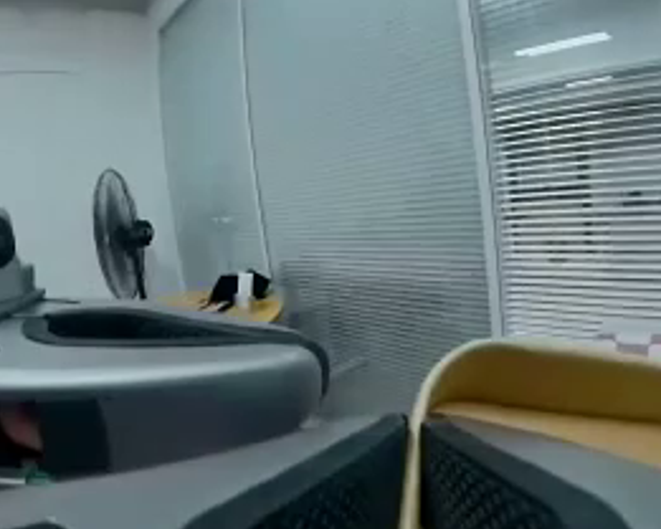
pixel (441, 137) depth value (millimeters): 971
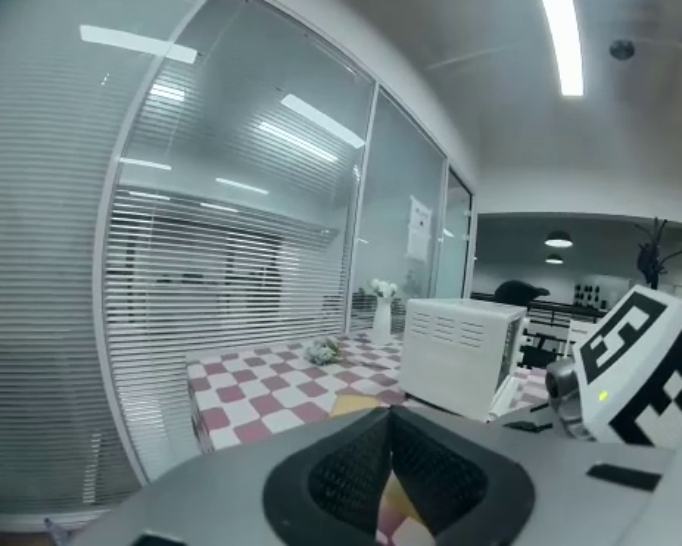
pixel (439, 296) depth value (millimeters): 2007
